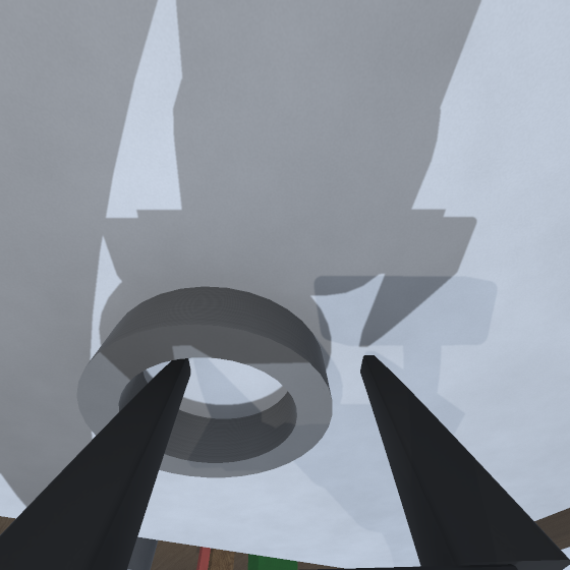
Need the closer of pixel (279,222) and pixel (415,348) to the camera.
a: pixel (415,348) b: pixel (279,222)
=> b
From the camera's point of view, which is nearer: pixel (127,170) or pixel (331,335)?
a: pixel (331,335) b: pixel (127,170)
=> b
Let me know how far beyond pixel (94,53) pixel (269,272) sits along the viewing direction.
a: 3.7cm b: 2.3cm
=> a
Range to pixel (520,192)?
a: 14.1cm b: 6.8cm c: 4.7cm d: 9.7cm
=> d
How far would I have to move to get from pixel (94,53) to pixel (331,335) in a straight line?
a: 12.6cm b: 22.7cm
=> a
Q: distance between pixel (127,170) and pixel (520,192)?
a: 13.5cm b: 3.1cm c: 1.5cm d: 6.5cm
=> a
